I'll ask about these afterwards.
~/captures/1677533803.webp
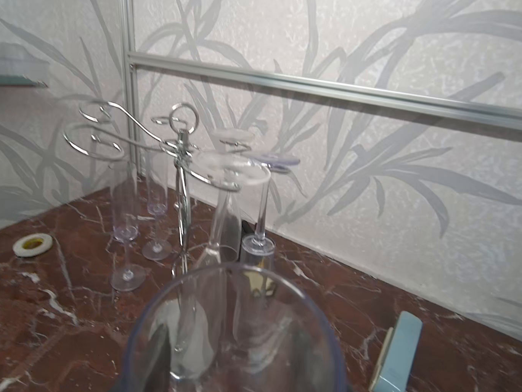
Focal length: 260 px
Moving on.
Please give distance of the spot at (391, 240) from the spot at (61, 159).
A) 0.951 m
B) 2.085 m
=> A
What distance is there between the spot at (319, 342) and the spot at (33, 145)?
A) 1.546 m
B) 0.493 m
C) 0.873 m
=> C
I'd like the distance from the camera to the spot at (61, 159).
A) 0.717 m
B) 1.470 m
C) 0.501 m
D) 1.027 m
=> A
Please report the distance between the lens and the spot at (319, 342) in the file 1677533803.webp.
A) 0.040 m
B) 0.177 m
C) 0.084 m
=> C
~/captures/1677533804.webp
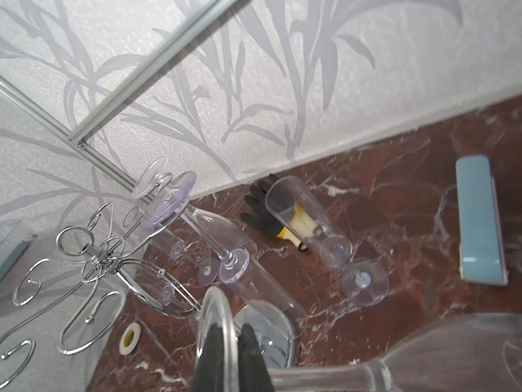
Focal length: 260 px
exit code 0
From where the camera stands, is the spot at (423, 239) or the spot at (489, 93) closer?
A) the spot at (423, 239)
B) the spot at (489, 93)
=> A
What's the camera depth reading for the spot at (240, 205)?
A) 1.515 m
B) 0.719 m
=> B
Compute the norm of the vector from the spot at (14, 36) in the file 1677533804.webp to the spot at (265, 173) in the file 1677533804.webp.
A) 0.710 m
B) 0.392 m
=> A
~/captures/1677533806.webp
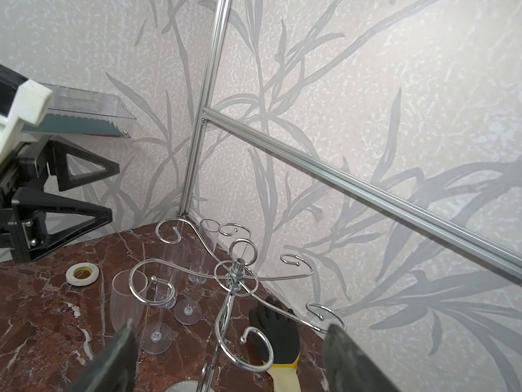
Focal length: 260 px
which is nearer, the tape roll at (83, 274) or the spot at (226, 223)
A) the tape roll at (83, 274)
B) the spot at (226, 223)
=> A
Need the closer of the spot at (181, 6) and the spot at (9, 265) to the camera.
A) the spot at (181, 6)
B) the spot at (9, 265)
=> B
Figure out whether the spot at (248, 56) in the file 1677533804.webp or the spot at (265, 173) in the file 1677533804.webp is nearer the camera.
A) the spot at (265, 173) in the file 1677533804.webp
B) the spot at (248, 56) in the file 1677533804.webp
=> B
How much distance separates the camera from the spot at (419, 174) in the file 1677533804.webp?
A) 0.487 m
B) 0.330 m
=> A
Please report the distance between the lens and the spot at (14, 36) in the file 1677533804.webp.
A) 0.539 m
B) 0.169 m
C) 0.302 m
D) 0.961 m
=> A
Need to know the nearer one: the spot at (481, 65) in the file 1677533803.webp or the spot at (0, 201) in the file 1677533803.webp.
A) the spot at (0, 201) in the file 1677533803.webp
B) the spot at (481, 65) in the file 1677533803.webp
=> B
